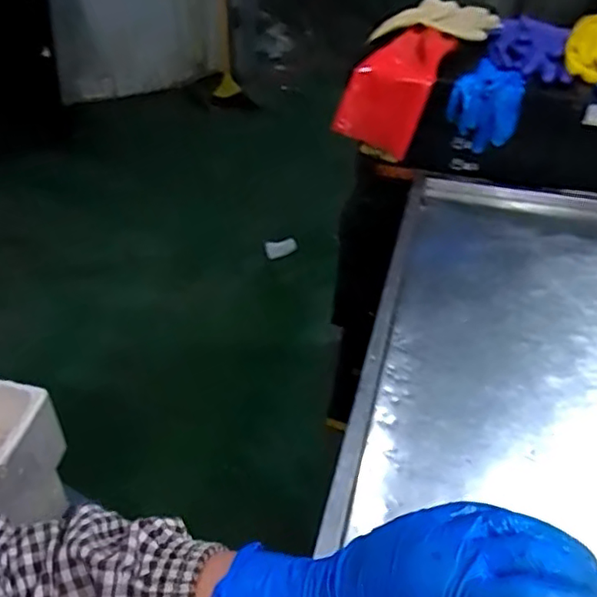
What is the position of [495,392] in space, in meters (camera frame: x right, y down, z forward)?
(0.249, 0.121, 0.796)

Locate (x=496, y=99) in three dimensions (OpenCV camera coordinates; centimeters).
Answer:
(30.8, -30.9, 102.0)

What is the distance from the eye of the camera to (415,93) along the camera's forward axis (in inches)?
44.20

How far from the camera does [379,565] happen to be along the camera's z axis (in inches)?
11.22

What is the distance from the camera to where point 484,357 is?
83.8 cm

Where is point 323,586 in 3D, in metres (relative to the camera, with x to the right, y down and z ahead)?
(0.012, 0.141, 0.292)

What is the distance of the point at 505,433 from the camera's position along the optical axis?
750 mm

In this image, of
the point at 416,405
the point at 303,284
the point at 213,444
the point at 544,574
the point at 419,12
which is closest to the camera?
the point at 544,574

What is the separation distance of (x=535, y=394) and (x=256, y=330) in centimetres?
160.3

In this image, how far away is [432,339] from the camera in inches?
33.72

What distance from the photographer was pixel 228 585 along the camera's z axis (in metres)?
0.297

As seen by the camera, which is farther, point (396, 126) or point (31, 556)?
point (396, 126)

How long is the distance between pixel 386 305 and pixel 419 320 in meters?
0.050

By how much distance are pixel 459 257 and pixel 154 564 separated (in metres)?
0.783

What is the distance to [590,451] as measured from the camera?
73.4 cm

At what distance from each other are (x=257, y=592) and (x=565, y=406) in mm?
595

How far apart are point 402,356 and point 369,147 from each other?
1.593 ft

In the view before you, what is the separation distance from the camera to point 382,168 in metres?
1.142

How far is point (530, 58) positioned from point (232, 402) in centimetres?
121.3

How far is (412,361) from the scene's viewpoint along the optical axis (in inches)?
32.45

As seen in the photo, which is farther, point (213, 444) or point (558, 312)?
point (213, 444)

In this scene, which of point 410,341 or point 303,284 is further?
point 303,284

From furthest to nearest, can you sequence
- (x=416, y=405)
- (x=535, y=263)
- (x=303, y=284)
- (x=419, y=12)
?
(x=303, y=284) > (x=419, y=12) > (x=535, y=263) > (x=416, y=405)
